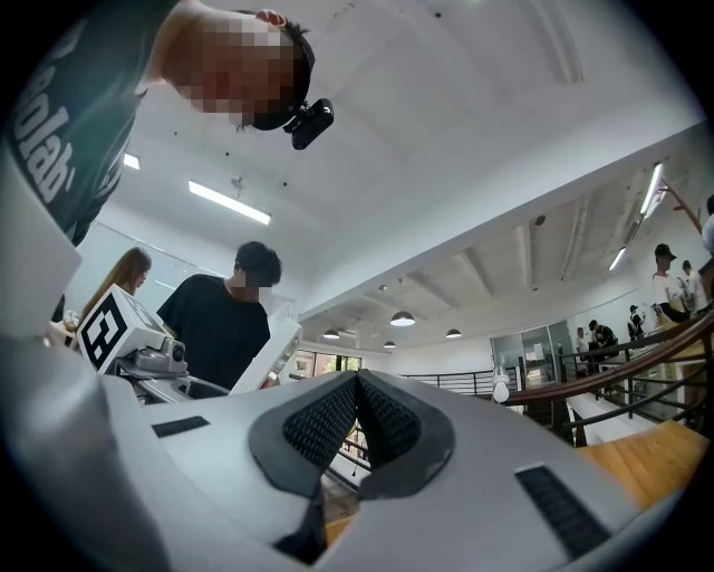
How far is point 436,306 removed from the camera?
228.13 inches

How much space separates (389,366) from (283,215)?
734.3 cm

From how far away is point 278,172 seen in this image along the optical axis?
2260 mm

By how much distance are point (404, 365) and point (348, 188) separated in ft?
23.059

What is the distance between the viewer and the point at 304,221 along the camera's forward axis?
10.216 ft

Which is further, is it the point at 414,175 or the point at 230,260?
the point at 230,260

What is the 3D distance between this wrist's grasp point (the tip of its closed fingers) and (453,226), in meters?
1.530

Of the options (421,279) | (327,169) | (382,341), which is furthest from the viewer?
(382,341)

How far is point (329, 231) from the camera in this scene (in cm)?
332.1

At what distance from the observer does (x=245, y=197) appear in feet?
8.366

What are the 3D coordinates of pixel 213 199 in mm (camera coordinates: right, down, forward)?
(-1885, -1138, 1667)

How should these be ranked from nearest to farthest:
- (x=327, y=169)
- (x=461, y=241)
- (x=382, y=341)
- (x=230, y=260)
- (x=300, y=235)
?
(x=461, y=241)
(x=327, y=169)
(x=230, y=260)
(x=300, y=235)
(x=382, y=341)

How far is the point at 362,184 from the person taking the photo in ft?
8.164

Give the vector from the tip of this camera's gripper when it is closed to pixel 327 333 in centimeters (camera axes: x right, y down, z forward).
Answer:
(-95.4, 145.3, 512.2)

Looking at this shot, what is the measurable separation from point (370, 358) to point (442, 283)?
14.416 feet

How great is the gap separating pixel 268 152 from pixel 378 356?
7.695m

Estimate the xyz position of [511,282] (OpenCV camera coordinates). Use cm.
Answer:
(492.9, -13.4, 430.4)

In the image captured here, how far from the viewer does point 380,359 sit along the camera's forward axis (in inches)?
283.97

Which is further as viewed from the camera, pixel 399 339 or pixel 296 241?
pixel 399 339

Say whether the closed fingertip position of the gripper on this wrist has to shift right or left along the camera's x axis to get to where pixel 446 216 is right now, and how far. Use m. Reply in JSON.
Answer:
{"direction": "right", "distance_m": 0.812}

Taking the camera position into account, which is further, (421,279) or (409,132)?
(421,279)

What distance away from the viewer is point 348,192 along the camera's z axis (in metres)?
2.630

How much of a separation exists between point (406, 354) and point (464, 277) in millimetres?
4284

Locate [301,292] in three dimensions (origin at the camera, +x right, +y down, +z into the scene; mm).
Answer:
(-1181, 125, 3469)

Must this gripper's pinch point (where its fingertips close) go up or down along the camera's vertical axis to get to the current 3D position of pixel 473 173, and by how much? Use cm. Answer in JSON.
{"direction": "up", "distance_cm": 111.6}

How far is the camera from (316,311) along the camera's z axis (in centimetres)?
297.9

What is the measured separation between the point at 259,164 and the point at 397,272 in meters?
2.676
